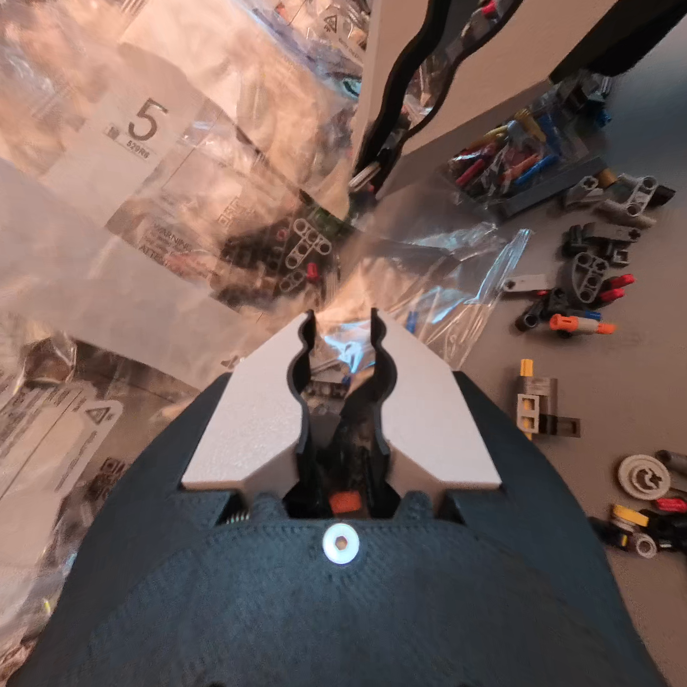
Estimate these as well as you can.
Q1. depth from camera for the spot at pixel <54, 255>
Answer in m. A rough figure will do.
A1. 0.11 m

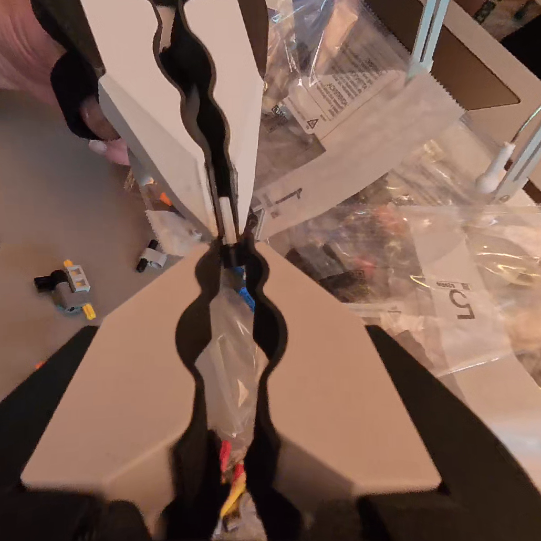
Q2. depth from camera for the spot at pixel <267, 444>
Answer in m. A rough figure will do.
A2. 0.07 m

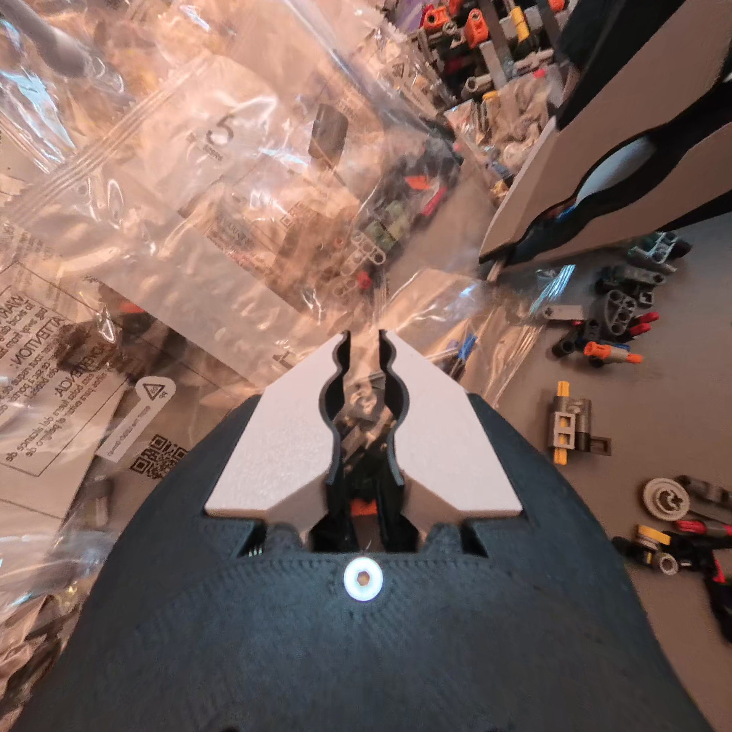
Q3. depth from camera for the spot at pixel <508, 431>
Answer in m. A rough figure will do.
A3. 0.08 m

